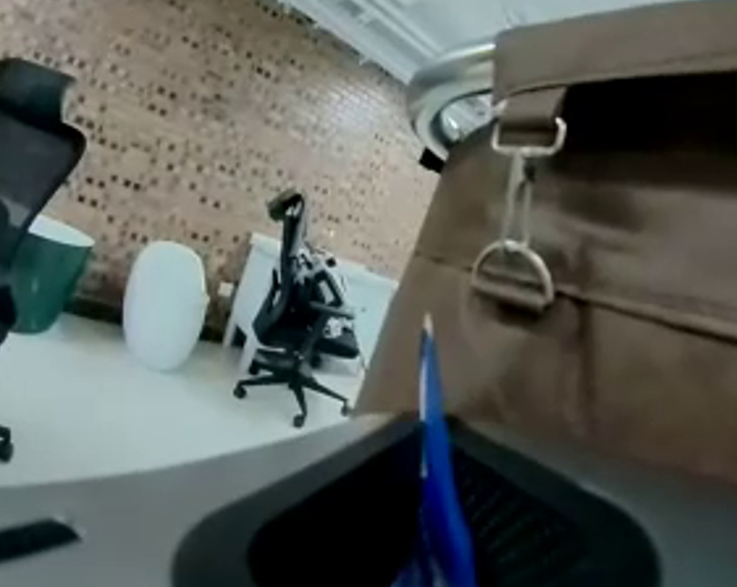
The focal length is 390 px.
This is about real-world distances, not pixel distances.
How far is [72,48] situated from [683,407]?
10.188 feet

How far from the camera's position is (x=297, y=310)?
86.47 inches

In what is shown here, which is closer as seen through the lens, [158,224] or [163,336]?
[163,336]

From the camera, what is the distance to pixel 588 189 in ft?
0.36

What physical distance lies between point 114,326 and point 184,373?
0.71 metres

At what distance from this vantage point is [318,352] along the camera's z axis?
2.25 meters

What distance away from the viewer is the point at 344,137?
3177 millimetres

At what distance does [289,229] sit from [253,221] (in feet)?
3.06

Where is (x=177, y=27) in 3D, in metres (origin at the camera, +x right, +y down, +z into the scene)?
(-1.383, -1.741, 2.237)

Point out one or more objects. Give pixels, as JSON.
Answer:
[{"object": "thin blue packet", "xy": [436, 577]}]

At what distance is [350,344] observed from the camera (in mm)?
2336

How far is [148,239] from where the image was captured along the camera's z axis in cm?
257.5

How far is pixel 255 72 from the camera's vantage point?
2631 mm

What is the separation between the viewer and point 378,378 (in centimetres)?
20.7

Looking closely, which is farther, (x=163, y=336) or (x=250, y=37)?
(x=250, y=37)

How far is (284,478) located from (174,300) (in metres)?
2.43

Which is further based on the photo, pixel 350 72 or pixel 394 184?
pixel 394 184

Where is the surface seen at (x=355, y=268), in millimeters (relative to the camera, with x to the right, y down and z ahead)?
(-103, -187, 3060)
